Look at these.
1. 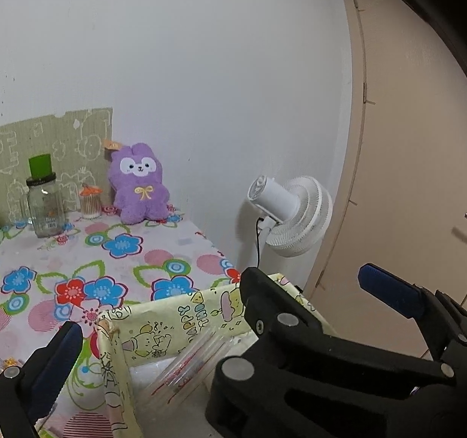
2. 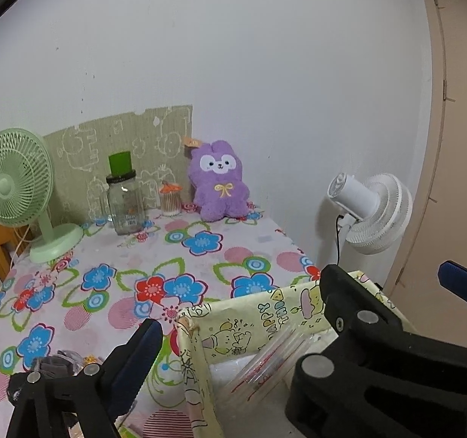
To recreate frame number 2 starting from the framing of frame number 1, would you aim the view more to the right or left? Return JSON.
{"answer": "left"}
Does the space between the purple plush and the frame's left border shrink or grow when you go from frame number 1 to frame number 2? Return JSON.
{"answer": "grow"}
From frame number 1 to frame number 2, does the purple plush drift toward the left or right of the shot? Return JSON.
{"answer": "right"}
